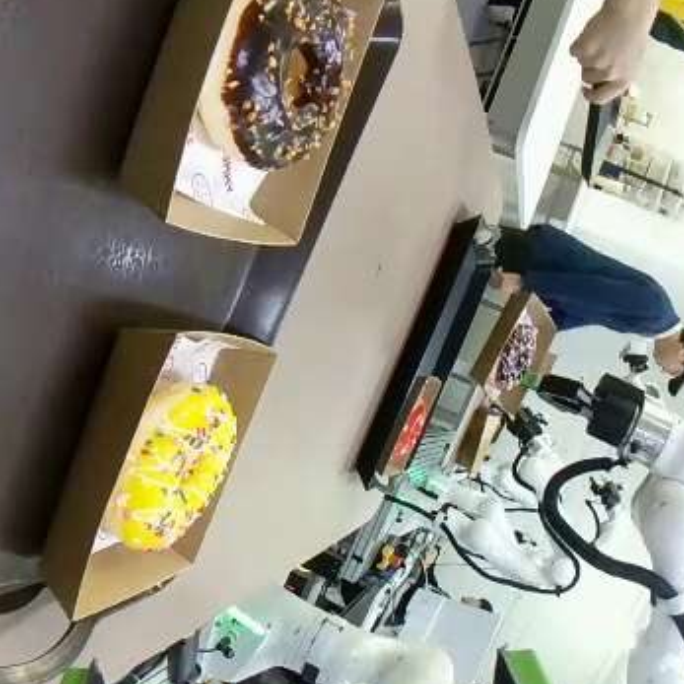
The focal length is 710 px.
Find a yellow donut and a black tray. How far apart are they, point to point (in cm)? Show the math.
Yellow donut: pixel (188, 428), depth ≈ 35.5 cm
Black tray: pixel (4, 261), depth ≈ 23.5 cm
Gap in the image plane ≈ 7.5 cm
Depth gap = 35.5 - 23.5 = 12.0 cm
Distance = √(gap in the image plane² + depth gap²) = √(7.5² + 12.0²) = 14.2 cm
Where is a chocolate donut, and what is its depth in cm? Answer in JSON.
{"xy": [273, 103], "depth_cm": 28.1}
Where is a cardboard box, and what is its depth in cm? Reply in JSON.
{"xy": [75, 570], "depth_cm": 31.3}
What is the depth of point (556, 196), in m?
3.901
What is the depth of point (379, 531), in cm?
262.8
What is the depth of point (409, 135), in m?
0.581
